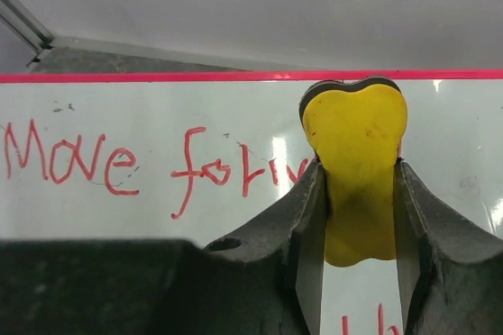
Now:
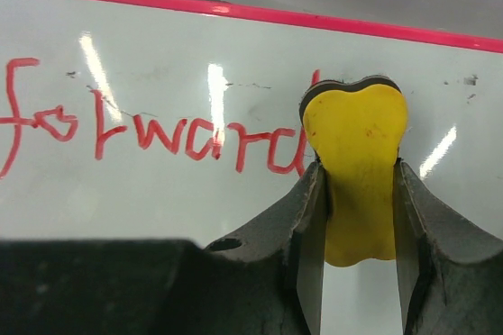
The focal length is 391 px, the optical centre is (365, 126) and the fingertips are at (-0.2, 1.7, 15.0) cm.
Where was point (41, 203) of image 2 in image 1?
[205, 234]
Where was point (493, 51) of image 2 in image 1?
out of view
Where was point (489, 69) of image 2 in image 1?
out of view
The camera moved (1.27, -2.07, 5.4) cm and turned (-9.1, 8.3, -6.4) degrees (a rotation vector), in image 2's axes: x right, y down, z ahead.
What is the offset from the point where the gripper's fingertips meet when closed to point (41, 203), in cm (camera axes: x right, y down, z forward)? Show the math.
In image 1: (205, 234)
Lens distortion: small
With the camera's turn undone = (205, 234) rotated by (9.1, -8.3, 6.4) degrees = (132, 153)
Parallax in x = 132 - 41 = 91 px
Pixels from centre = 132 - 365 = -233 px
Depth = (focal length * move right - pixels from centre * move ahead) / parallax = (391 * 1.27 - (-233) * 5.4) / 91 = (496.57 - (-1258.2)) / 91 = 1754.77 / 91 = 19.3 cm
Right of the camera ~ -16.2 cm
Down from the camera ~ 3.8 cm
From the fingertips = (right, down, depth) - fingertips = (-16.2, 3.8, 19.3) - (-0.2, 1.7, 15.0) = (-16.0, 2.1, 4.3) cm
Is that point where the fingertips would close? no
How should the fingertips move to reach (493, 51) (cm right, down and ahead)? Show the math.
In image 1: out of view, so can't triangulate
Depth ~ 17.8 cm
Right of the camera = (x - centre x) * depth / focal length = (493 - 365) * 17.8 / 391 = 5.8 cm
Down from the camera = (y - centre y) * depth / focal length = (51 - 126) * 17.8 / 391 = -3.4 cm
From the fingertips = (right, down, depth) - fingertips = (5.8, -3.4, 17.8) - (-0.2, 1.7, 15.0) = (6.0, -5.1, 2.8) cm
Is that point where the fingertips would close? no
